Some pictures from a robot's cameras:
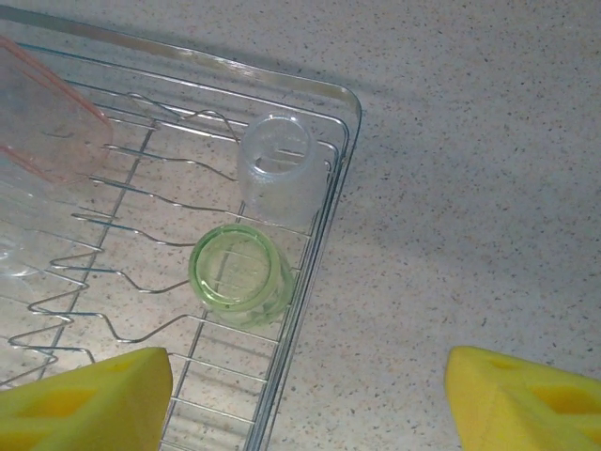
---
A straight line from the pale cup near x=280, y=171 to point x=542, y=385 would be 19.2 cm long.
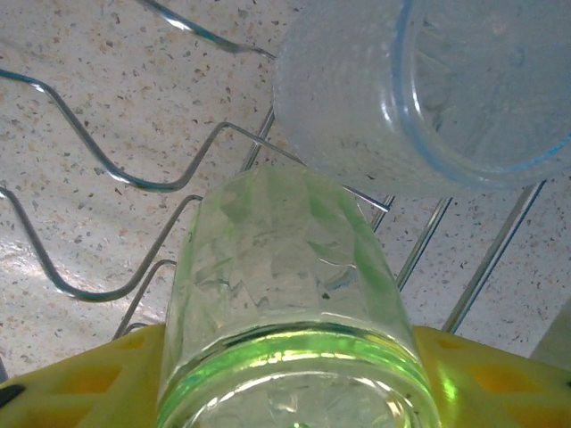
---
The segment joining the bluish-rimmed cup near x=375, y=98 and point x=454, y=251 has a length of 15.1 cm.
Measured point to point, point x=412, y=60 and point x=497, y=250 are 17.0 cm apart.
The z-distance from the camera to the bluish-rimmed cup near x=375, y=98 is 6.8 cm.
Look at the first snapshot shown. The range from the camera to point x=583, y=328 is 30.5 cm.
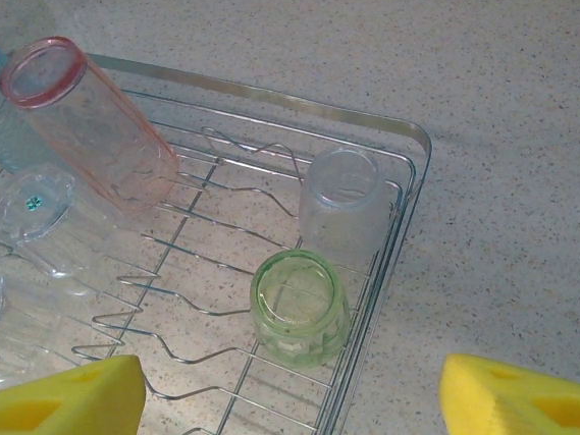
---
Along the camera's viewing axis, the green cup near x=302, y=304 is 23.5 cm out.
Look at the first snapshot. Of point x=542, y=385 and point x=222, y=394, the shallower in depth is point x=542, y=385.
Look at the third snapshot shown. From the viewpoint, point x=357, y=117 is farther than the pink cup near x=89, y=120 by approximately 11.9 cm.
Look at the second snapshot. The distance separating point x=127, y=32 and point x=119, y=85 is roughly 2.2 cm.
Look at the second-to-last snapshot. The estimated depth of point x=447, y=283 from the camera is 19.5 cm.
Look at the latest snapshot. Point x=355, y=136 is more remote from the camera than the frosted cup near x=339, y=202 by 15.7 cm.
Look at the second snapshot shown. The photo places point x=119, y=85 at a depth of 15.1 cm.
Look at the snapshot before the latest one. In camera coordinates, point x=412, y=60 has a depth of 6.2 cm.
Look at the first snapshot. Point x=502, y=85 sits 37.4 cm from the camera.
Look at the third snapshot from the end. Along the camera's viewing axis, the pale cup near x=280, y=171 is 23.9 cm out.
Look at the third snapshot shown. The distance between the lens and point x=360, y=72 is 45.7 cm.
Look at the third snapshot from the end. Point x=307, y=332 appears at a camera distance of 31.2 cm.
